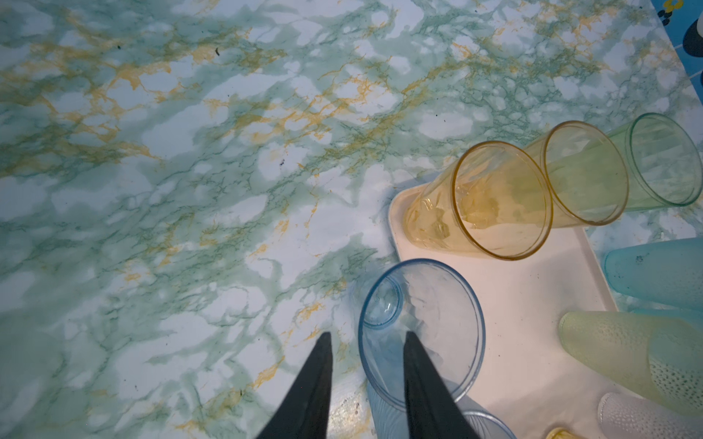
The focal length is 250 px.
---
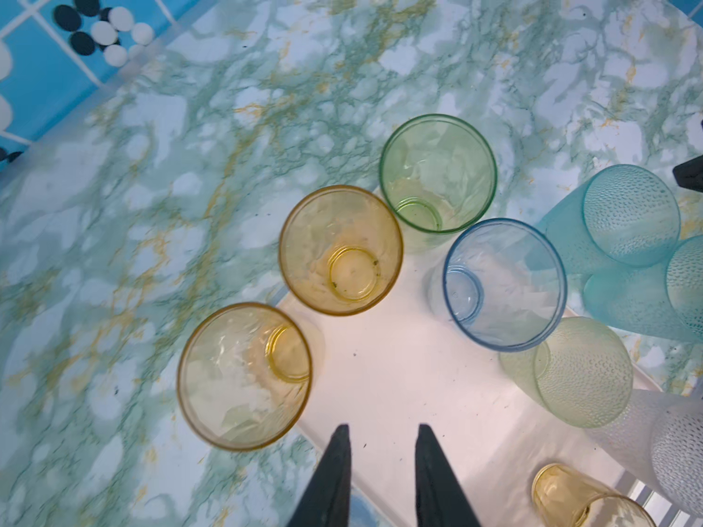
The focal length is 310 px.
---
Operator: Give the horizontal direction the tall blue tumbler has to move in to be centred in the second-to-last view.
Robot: left
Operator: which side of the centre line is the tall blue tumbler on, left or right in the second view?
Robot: right
